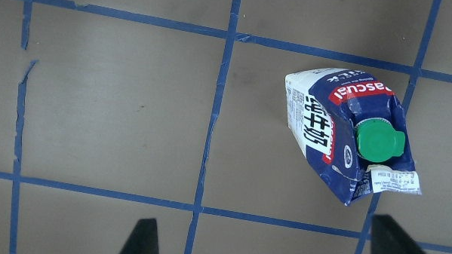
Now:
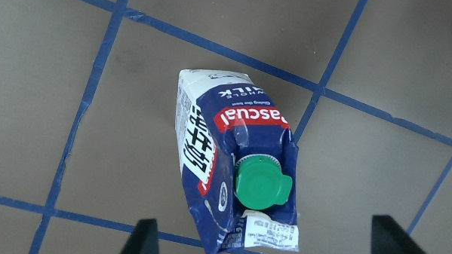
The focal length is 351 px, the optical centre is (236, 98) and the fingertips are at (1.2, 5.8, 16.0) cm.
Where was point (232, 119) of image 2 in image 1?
[344, 94]
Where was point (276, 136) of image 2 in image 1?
[383, 102]
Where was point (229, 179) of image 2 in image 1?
[350, 140]
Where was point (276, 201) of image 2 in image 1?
[394, 153]
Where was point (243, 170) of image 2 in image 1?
[361, 131]
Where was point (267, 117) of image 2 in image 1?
[373, 89]
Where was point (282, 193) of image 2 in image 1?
[398, 145]
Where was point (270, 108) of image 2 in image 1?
[374, 82]
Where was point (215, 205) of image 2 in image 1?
[342, 166]
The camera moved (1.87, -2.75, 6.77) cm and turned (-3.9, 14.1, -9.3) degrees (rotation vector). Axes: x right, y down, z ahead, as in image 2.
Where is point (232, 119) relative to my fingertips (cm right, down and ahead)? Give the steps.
In image 1: (344, 94)
Lens distortion: small
With the camera's turn undone = (344, 94) rotated by (3.9, -14.1, 9.3) degrees = (256, 81)
Shift in y = 81 - 119 = -38 px
Pixels from centre = 81 - 98 = -17 px
Depth = (focal length * move down - pixels from centre * move ahead) / shift = (351 * (-2.75) - (-17) * 6.77) / (-38) = (-965.25 - (-115.09)) / (-38) = -850.16 / (-38) = 22.4 cm
Right of the camera = (x - centre x) * depth / focal length = (232 - 236) * 22.4 / 351 = -0.3 cm
Down from the camera = (y - centre y) * depth / focal length = (119 - 98) * 22.4 / 351 = 1.3 cm
From the fingertips = (right, down, depth) - fingertips = (-0.3, 1.3, 22.4) - (1.2, 5.8, 16.0) = (-1.5, -4.5, 6.4) cm
Between the fingers? no
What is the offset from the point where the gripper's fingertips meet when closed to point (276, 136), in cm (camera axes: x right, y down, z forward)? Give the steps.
In image 1: (383, 102)
Lens distortion: small
With the camera's turn undone = (383, 102) rotated by (3.9, -14.1, 9.3) degrees = (289, 94)
Shift in y = 94 - 136 = -42 px
Pixels from centre = 94 - 98 = -4 px
Depth = (focal length * move down - pixels from centre * move ahead) / shift = (351 * (-2.75) - (-4) * 6.77) / (-42) = (-965.25 - (-27.08)) / (-42) = -938.17 / (-42) = 22.3 cm
Right of the camera = (x - centre x) * depth / focal length = (276 - 236) * 22.3 / 351 = 2.5 cm
Down from the camera = (y - centre y) * depth / focal length = (136 - 98) * 22.3 / 351 = 2.4 cm
From the fingertips = (right, down, depth) - fingertips = (2.5, 2.4, 22.3) - (1.2, 5.8, 16.0) = (1.3, -3.4, 6.3) cm
Between the fingers? no
